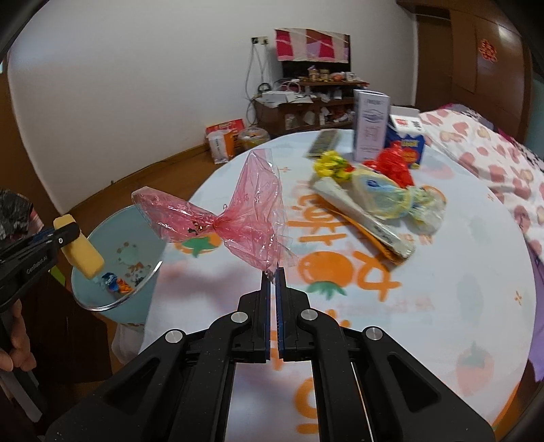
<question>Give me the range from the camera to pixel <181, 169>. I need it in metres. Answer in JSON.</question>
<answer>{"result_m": 1.76}</answer>
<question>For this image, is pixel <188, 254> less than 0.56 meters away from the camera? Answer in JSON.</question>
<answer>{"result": true}</answer>
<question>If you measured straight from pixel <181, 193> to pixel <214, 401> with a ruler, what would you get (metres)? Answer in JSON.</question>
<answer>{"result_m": 1.60}</answer>
